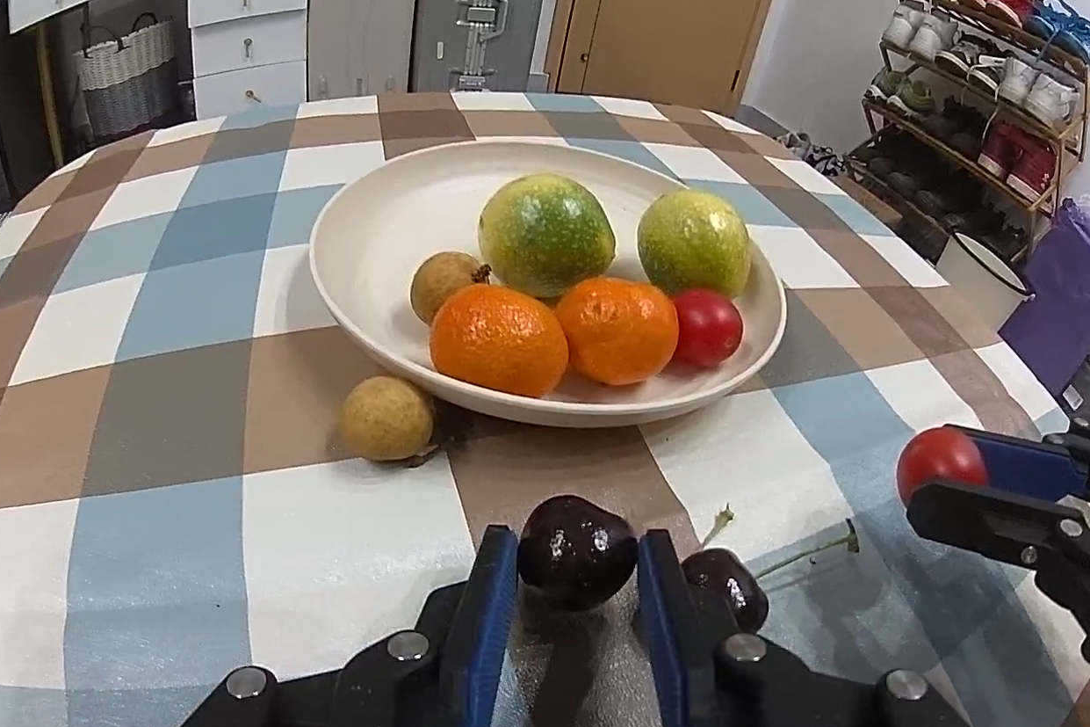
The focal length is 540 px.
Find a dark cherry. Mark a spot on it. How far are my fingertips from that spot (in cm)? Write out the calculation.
Where the fingertips would meet: at (575, 545), depth: about 13.1 cm
Dark cherry: at (573, 548), depth: about 12.6 cm
Forward = object depth - fingertip depth = 12.6 - 13.1 = -0.5 cm
Right of the fingertips: about 0.0 cm
Down from the fingertips: about -0.1 cm
Total distance = sqrt(forward^2 + right^2 + down^2) = sqrt((-0.5)^2 + 0.0^2 + (-0.1)^2) = 0.5 cm
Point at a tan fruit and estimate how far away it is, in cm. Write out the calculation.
Location: (388, 418)
Edge pixels: (386, 376), (386, 460)
Apparent size = 460 - 376 = 84 px
Physical size: about 2.7 cm
Depth = focal length * physical size / apparent size = 540 * 2.7 / 84 = 17.4 cm
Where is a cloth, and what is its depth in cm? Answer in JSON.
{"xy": [130, 509], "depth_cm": 13.9}
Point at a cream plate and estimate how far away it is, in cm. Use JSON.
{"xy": [417, 207], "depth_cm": 27.6}
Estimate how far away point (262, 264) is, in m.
0.239
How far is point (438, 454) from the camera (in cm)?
18.4
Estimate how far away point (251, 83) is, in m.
1.259
